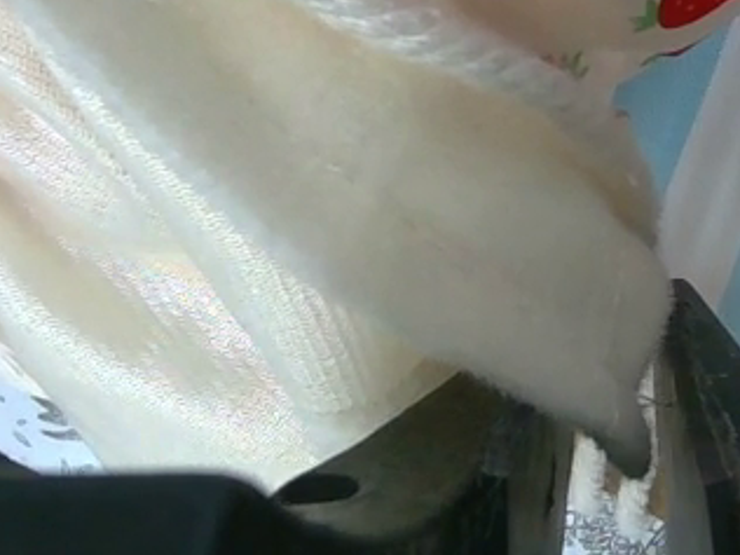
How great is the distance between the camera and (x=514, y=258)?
11.0 cm

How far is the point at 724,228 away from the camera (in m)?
0.209

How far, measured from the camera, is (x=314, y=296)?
4.34 inches

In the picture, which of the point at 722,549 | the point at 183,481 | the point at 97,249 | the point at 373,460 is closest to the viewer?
the point at 183,481

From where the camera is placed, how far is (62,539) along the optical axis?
0.120 ft

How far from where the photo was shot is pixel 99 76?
0.099 meters

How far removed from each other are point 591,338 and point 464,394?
2.1 cm

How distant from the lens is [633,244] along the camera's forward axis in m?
0.121

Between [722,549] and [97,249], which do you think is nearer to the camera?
[722,549]

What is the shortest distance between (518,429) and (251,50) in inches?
1.75

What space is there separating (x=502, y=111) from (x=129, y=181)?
4.0cm

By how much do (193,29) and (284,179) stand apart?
1.7 cm

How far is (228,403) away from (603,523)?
0.703 feet

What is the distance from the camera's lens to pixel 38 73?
11.2 cm

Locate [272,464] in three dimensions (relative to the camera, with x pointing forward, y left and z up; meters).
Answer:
(0.138, 0.011, -0.023)

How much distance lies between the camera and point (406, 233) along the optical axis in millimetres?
107

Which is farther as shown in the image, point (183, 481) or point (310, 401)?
point (310, 401)

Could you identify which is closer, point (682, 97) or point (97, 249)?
point (97, 249)

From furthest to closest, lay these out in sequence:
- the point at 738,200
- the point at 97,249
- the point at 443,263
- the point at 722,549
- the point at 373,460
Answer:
the point at 738,200, the point at 97,249, the point at 443,263, the point at 373,460, the point at 722,549

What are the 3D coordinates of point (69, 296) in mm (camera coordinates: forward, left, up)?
(136, 35, -2)

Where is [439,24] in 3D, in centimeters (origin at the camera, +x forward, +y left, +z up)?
(9.9, -0.7, 2.5)

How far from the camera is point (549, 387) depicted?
111mm

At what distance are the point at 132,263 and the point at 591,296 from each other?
2.15 inches
